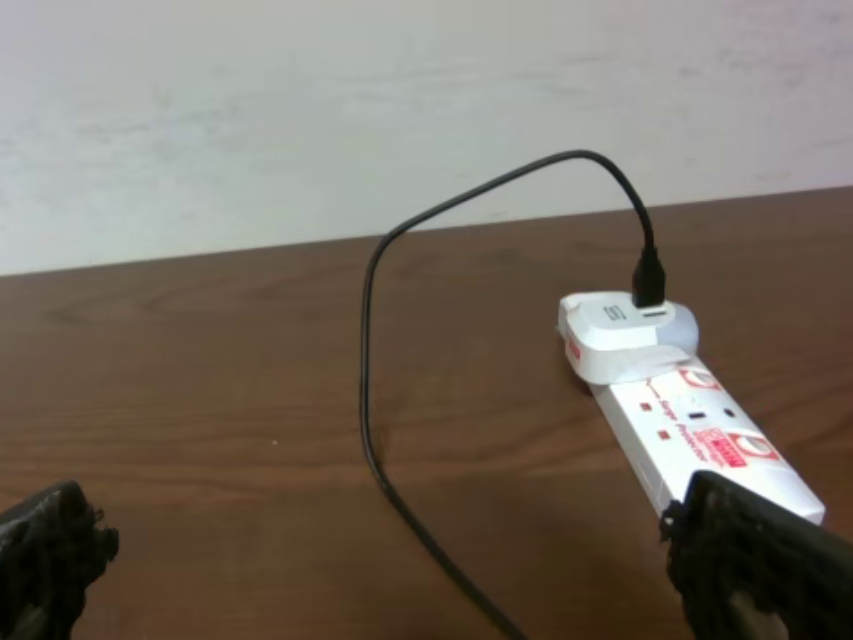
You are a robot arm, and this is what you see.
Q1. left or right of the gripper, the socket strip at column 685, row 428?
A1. right

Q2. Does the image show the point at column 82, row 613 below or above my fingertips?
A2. below

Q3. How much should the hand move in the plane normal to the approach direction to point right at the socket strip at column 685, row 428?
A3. 15.8 cm right, 10.2 cm down

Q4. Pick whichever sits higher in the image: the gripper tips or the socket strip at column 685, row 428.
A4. the socket strip at column 685, row 428

